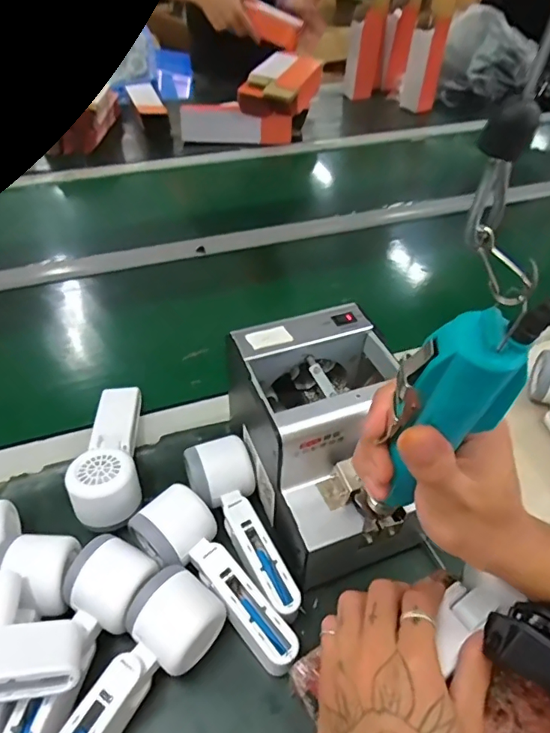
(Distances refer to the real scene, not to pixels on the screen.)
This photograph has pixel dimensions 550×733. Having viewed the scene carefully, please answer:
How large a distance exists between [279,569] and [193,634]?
0.255ft

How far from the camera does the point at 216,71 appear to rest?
4.539 feet

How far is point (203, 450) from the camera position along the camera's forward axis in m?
0.45

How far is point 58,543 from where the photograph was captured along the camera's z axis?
0.40 meters

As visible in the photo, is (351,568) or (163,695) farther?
(351,568)

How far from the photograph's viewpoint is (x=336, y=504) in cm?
38.7

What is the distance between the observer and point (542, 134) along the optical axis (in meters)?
1.49

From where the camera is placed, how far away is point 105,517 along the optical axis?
426 millimetres

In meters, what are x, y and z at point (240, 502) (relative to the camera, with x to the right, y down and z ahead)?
(-0.030, 0.116, 0.427)

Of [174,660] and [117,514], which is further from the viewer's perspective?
[117,514]

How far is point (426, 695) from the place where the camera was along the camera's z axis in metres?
0.28

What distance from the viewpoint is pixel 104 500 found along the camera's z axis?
0.42 m

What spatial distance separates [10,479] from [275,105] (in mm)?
897

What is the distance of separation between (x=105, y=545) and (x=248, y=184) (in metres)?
0.95

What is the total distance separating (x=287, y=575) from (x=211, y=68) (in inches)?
55.50

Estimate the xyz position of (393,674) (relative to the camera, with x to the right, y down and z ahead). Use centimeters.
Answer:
(6.7, 17.4, 28.3)

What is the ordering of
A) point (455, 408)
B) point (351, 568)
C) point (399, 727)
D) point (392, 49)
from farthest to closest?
point (392, 49) > point (351, 568) > point (399, 727) > point (455, 408)

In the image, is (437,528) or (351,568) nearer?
(437,528)

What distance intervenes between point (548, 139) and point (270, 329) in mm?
1520

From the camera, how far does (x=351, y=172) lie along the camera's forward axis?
1.51 metres

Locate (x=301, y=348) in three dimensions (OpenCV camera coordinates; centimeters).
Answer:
(2.3, -1.5, 42.6)

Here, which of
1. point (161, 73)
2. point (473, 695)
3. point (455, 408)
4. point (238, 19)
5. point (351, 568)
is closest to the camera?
point (455, 408)

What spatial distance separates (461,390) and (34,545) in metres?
0.34
